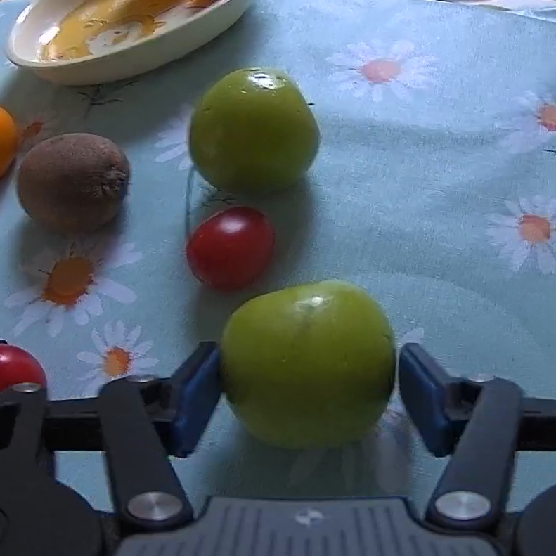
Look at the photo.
So to get the daisy cloth located at 519,183 to the cream bowl located at 39,21, are we moving it closer to the camera or farther from the camera? Farther.
So to get the green apple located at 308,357 to the daisy cloth located at 519,183, are we moving it closer to the camera or farther from the camera? Farther.
vertically in the picture, does the cream bowl located at 39,21 go down or up to reach the green apple? Down.
With the daisy cloth located at 519,183 as the reference, is the cream bowl located at 39,21 to its left or right in the image? Left.
Horizontally, relative to the green apple, is the cream bowl located at 39,21 left or right in the picture? Left.
So the gripper opens to 66 millimeters. Is the green apple narrow enough for it? (Y/N) Y.
vertically in the picture, does the daisy cloth located at 519,183 go down or up to reach the green apple? Down.
